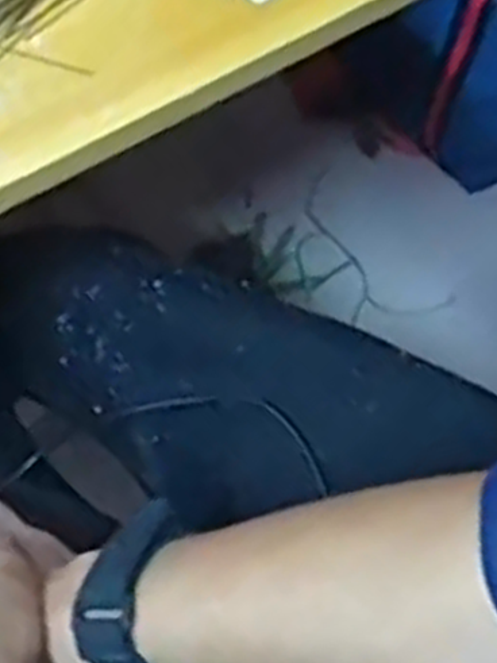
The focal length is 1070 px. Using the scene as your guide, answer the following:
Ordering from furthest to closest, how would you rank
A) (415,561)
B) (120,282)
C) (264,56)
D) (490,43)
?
(490,43)
(120,282)
(264,56)
(415,561)

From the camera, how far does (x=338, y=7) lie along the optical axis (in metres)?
0.484

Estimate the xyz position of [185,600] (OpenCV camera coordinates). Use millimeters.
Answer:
(-22, 92, 362)

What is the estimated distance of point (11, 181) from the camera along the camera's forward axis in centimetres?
46.0

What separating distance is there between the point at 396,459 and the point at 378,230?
22.70 inches

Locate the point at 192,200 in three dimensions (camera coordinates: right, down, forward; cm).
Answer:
(-5.2, -12.3, 102.4)

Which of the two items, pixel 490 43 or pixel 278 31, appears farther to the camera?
pixel 490 43

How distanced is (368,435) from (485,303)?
0.537 metres

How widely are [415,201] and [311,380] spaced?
1.869 ft

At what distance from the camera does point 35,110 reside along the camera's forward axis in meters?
0.471

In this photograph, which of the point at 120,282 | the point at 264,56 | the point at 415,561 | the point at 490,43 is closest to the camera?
the point at 415,561

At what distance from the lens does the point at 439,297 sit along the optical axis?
995 mm

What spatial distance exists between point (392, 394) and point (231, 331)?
9.1cm

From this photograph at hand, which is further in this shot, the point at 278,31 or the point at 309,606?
the point at 278,31

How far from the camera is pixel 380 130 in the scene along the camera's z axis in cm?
104.4

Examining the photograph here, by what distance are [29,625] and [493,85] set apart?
2.179 feet

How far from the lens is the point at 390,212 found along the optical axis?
103.0 centimetres

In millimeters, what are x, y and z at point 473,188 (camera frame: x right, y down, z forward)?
(213, -135, 1018)

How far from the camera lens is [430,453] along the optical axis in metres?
0.472

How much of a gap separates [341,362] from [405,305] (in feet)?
1.680

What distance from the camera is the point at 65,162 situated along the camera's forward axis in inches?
18.30

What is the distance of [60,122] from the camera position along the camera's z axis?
18.33 inches
